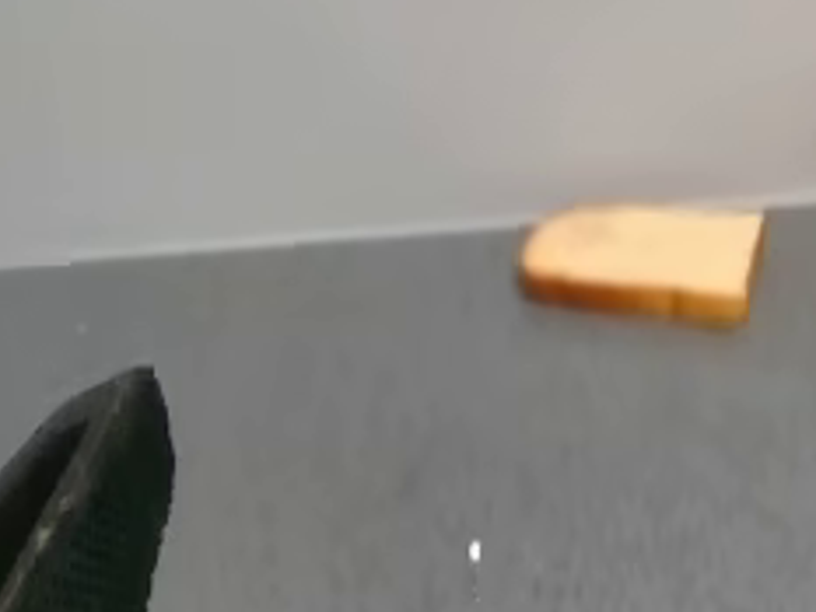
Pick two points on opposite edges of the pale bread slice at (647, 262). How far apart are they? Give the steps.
Physical size ≈ 12.8 cm
Edge pixels: (523, 254), (754, 270)
Size in pixels = √((754 - 523)² + (270 - 254)²) = 232 px
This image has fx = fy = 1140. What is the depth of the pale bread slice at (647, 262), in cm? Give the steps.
Depth = focal length × physical size / size in pixels = 1140 × 12.8 / 232 = 62.9 cm
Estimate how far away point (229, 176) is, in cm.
70.4
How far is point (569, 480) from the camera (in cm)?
50.7
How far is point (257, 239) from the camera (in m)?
0.728
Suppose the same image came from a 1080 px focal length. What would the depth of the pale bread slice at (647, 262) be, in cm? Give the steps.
Depth = focal length × physical size / size in pixels = 1080 × 12.8 / 232 = 59.6 cm
